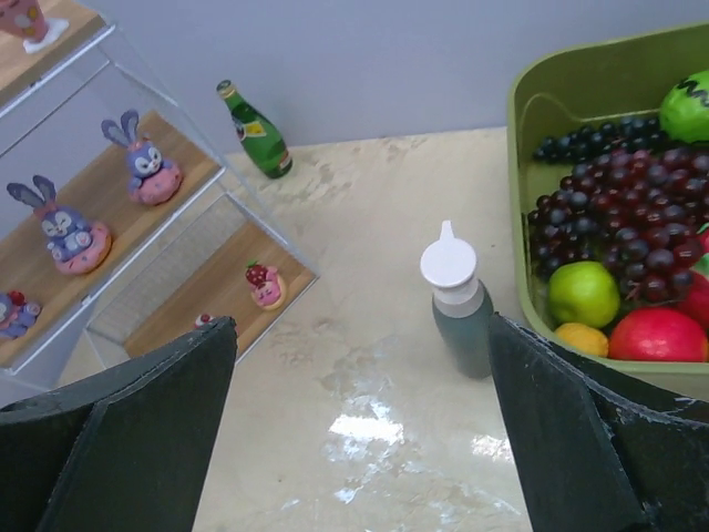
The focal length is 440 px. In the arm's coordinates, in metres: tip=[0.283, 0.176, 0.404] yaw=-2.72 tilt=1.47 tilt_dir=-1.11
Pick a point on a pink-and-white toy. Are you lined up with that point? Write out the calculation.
Pink-and-white toy: pixel (18, 313)
Spot straight below the gripper: (483, 483)
Error right in the image ≈ -0.380 m
Error up in the image ≈ 0.122 m
Image right, in the arm's axes = (cos(yaw), sin(yaw)) = (cos(-2.72), sin(-2.72)) = (-0.912, -0.409)
Image up, in the arm's axes = (-sin(yaw), cos(yaw)) = (0.409, -0.912)
Move = error right × image right + error up × image up = -0.380 × (-0.912, -0.409) + 0.122 × (0.409, -0.912) = (0.396, 0.044) m
Target = tip + move = (0.283, 0.176) + (0.396, 0.044) = (0.679, 0.220) m
Length of the move = √(0.396² + 0.044²) = 0.398 m
Lined up (within 0.02 m)? 0.398 ≥ 0.02, so no
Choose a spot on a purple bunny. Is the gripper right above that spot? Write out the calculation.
Purple bunny: pixel (144, 157)
Spot straight below the gripper: (483, 483)
Error right in the image ≈ -0.246 m
Error up in the image ≈ 0.250 m
Image right, in the arm's axes = (cos(yaw), sin(yaw)) = (cos(-2.72), sin(-2.72)) = (-0.912, -0.409)
Image up, in the arm's axes = (-sin(yaw), cos(yaw)) = (0.409, -0.912)
Move = error right × image right + error up × image up = -0.246 × (-0.912, -0.409) + 0.250 × (0.409, -0.912) = (0.327, -0.127) m
Target = tip + move = (0.283, 0.176) + (0.327, -0.127) = (0.610, 0.049) m
Length of the move = √(0.327² + (-0.127)²) = 0.351 m
Lined up (within 0.02 m)? 0.351 ≥ 0.02, so no
